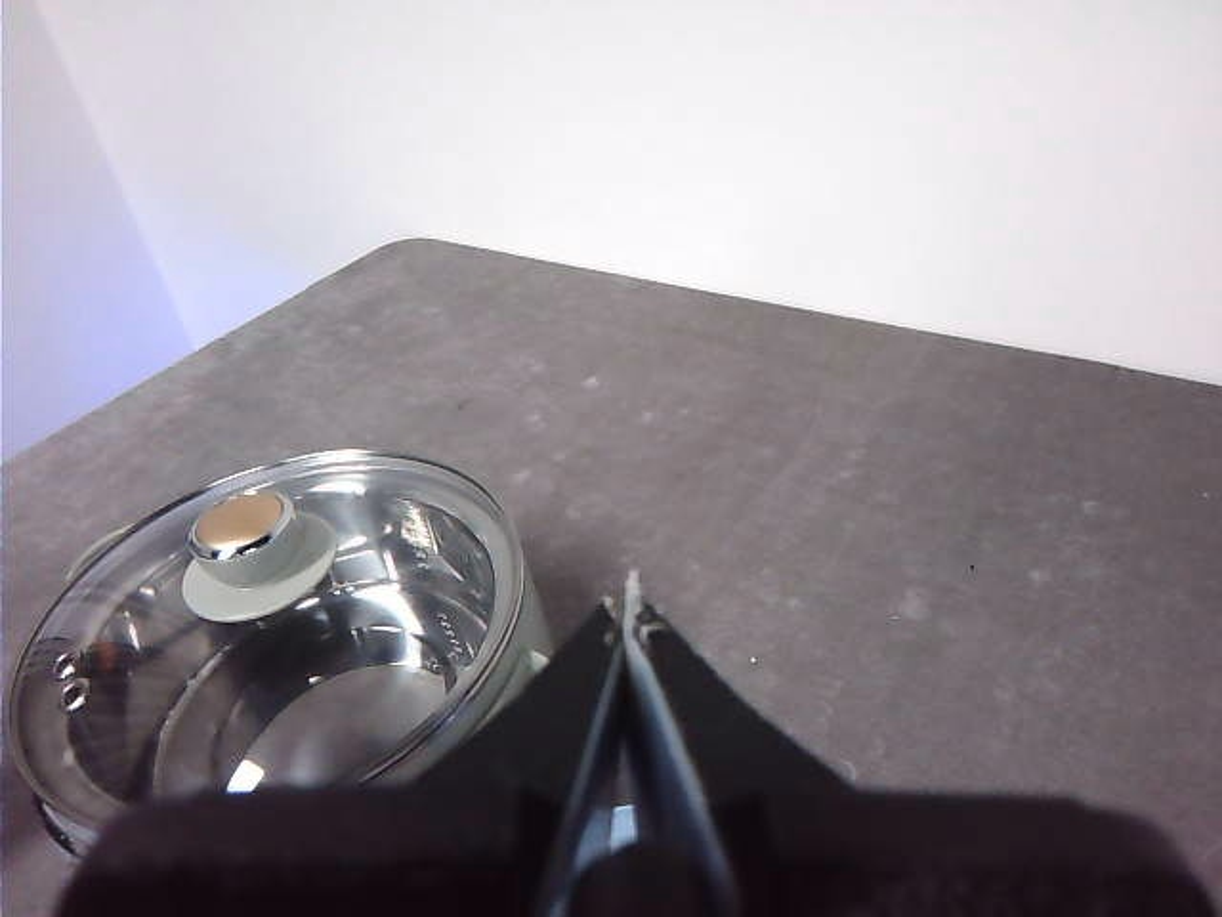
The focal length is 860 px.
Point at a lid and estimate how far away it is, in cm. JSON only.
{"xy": [205, 644], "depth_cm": 48.5}
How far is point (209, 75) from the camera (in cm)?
112.2
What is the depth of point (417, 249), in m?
1.06
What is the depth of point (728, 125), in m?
0.80
